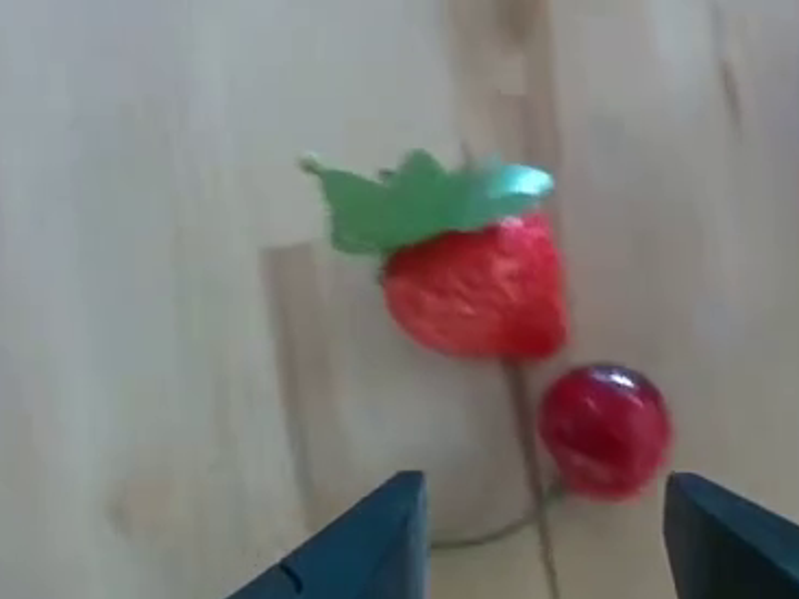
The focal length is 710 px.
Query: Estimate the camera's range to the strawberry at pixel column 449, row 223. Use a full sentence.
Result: The estimated depth of the strawberry at pixel column 449, row 223 from the camera is 11.5 cm.
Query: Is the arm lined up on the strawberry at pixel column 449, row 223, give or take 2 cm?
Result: Nope
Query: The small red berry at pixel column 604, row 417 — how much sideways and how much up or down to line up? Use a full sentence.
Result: To point right at the small red berry at pixel column 604, row 417, I need to shift 0.8 cm to the right and 0.6 cm up.
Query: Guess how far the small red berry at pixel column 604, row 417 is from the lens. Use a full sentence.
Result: The camera is separated from the small red berry at pixel column 604, row 417 by 12.4 cm.
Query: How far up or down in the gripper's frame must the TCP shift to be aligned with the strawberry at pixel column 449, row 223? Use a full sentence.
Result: The TCP, moving up or down in the gripper's own frame to center on the strawberry at pixel column 449, row 223, needs to go 3.9 cm up.
